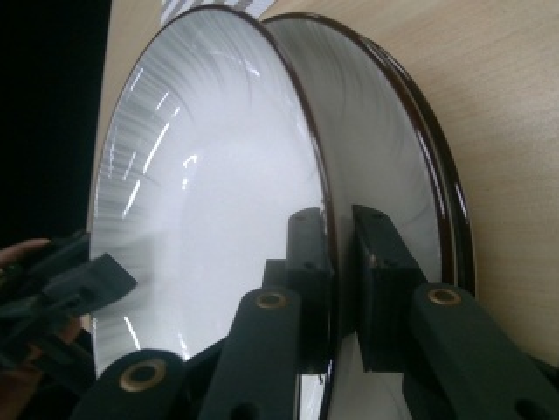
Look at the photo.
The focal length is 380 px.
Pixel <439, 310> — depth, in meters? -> 0.061 meters
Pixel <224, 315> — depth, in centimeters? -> 18.5 centimeters
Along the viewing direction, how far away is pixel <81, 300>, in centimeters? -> 19.4 centimeters
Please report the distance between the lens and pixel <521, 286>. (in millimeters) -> 99 millimeters
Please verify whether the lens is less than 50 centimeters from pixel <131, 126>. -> yep
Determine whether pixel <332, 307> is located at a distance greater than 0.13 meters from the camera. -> nope
